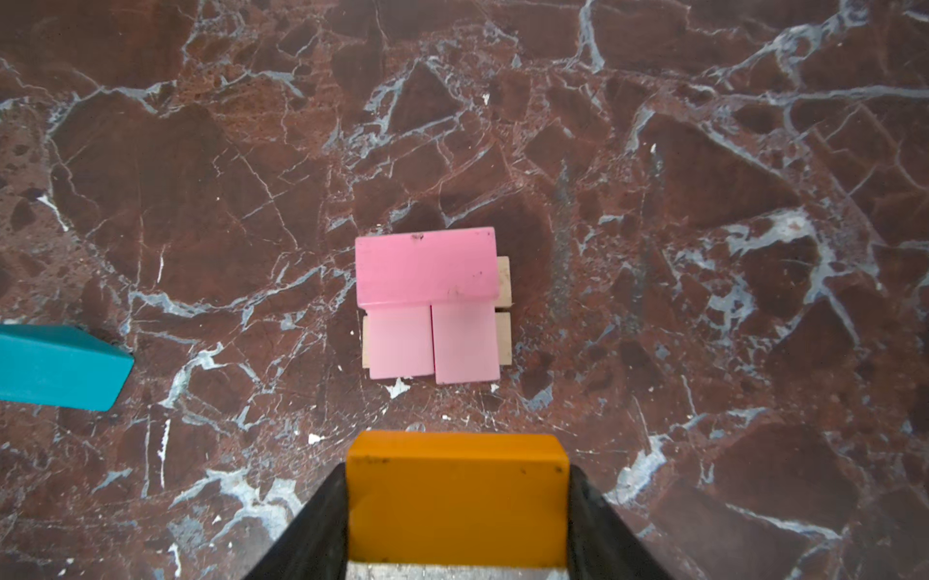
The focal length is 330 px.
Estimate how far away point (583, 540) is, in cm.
8.1
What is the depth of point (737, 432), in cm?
17.4
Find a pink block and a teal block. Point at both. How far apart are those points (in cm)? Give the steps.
Pink block: at (462, 321), depth ≈ 15.0 cm
Teal block: at (85, 373), depth ≈ 16.8 cm
Offset across the image ≈ 19.4 cm
Depth offset = 16.8 - 15.0 = 1.8 cm
Straight-line distance = sqrt(offset across the image^2 + depth offset^2) = sqrt(19.4^2 + 1.8^2) = 19.5 cm
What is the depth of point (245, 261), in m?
0.186
